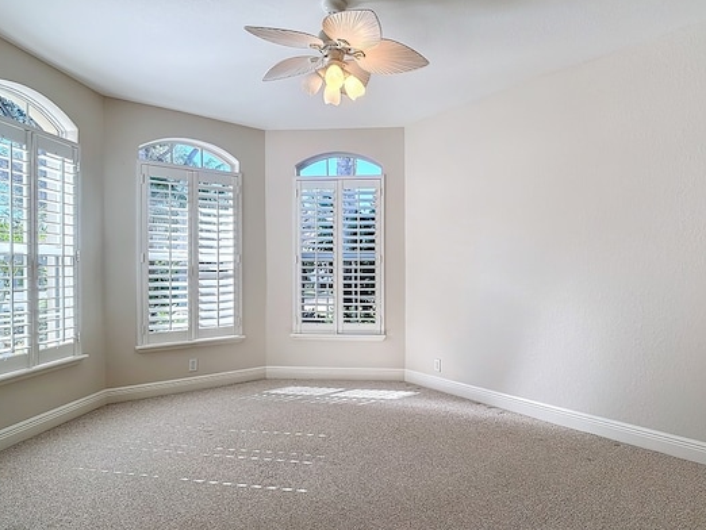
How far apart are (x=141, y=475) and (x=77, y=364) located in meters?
1.63

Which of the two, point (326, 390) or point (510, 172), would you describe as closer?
point (510, 172)

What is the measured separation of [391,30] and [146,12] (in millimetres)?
1504

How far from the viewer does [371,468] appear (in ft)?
10.1

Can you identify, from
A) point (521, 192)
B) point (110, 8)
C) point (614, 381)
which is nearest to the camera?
point (110, 8)

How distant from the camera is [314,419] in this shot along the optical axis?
4.06 m

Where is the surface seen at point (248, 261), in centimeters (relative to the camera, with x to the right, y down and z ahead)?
(-115, -4, 541)

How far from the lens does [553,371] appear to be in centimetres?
389

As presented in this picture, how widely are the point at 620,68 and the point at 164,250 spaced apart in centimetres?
419

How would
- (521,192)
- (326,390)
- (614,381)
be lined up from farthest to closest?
1. (326,390)
2. (521,192)
3. (614,381)

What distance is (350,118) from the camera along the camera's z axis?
200 inches

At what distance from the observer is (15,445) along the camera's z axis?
3.53 m

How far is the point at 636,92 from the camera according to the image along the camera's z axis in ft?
11.0

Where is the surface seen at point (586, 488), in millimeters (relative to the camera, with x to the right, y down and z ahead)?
(1324, 1269, 2726)

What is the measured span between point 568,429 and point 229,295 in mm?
3485

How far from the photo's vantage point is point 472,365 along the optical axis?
4.62 m

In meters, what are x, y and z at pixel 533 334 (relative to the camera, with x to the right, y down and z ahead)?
(1.52, 0.59, 4.05)

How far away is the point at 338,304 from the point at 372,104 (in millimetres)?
2153

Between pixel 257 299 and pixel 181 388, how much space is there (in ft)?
3.90

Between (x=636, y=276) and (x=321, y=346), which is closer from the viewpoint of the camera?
(x=636, y=276)

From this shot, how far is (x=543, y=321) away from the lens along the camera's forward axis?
157 inches

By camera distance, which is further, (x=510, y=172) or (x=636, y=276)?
(x=510, y=172)

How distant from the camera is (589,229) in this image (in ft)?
12.0
